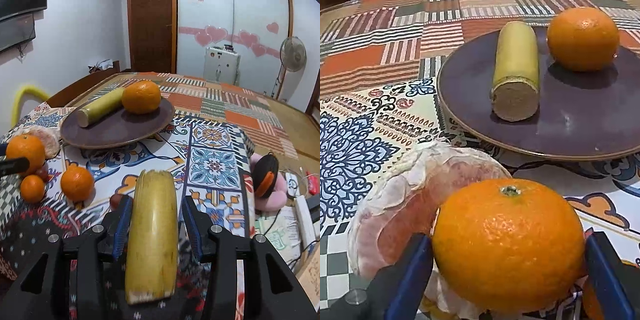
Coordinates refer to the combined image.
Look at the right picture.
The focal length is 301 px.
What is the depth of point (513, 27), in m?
0.26
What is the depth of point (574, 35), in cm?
23.3
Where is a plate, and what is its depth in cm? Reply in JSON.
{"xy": [608, 135], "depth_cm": 20.7}
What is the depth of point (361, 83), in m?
0.59
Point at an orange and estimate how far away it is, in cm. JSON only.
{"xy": [507, 241], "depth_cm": 10.0}
